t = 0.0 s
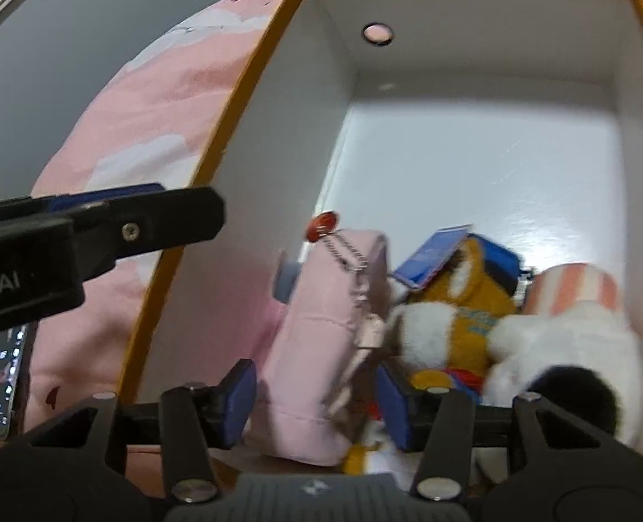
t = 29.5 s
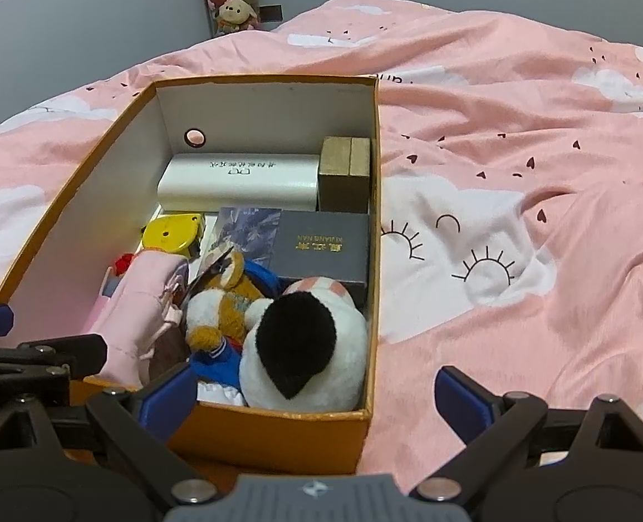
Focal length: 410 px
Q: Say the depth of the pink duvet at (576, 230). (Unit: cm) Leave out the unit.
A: 33.3
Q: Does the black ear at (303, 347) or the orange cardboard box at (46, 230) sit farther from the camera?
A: orange cardboard box
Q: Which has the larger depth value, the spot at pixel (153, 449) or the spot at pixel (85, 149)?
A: spot at pixel (85, 149)
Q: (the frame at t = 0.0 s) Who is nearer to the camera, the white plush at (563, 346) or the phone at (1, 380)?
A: white plush
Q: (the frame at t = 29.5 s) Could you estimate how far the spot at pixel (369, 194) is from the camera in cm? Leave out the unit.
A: 34.7
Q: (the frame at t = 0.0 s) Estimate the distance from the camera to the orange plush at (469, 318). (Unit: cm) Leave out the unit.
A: 16.5
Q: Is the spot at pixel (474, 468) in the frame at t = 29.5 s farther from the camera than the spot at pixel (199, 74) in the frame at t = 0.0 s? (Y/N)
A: N
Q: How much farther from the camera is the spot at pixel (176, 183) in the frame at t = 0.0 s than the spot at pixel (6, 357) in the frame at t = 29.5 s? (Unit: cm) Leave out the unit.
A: 16.8
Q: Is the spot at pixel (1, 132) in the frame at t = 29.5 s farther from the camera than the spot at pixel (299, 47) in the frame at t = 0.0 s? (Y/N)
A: Y
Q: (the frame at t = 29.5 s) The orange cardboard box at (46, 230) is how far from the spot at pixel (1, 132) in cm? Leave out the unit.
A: 28.4
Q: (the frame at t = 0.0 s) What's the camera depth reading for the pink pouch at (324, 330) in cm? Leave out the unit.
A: 15.6
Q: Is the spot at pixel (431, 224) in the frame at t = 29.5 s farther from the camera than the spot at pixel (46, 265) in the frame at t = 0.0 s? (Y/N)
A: Y
